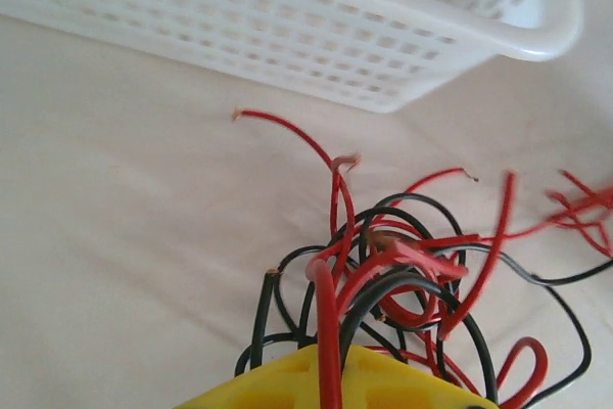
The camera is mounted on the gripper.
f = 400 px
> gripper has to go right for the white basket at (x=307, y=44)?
no
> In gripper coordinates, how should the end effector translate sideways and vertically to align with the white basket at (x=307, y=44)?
left by 0.011 m, then up by 0.064 m
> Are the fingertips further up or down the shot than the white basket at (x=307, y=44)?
down
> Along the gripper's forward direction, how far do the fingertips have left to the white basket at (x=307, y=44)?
0.119 m
